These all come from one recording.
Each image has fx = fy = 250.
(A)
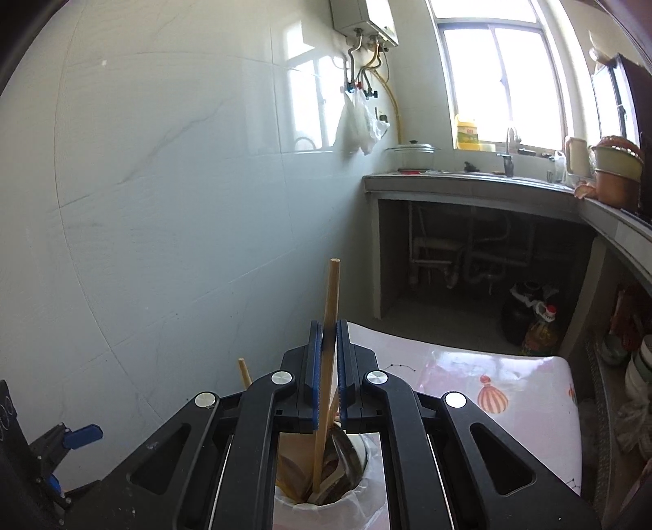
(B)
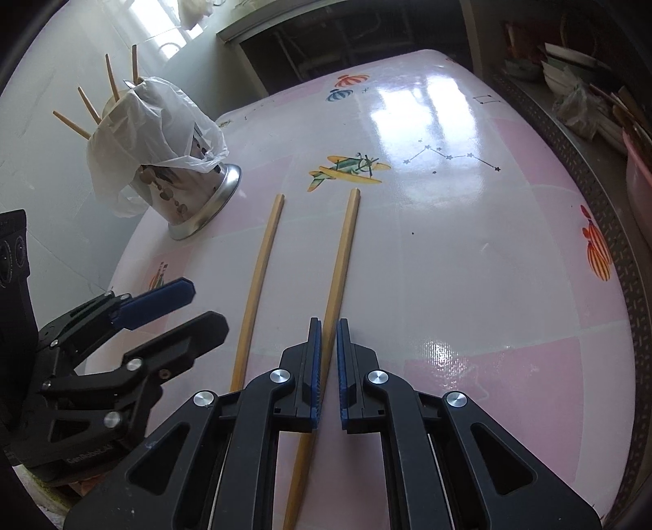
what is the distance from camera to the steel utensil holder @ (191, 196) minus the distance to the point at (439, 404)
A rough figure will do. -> 6 inches
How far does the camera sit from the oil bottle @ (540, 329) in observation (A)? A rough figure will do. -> 28 inches
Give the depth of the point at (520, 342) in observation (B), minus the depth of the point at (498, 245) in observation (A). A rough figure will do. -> -40 inches
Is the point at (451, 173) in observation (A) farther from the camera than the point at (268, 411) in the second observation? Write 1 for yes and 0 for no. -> 1
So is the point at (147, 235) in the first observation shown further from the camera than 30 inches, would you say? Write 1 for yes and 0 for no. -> 0
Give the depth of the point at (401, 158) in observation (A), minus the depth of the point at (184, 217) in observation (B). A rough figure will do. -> 39 inches
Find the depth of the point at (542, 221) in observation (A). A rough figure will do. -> 34 inches
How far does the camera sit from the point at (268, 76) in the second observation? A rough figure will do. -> 39 inches
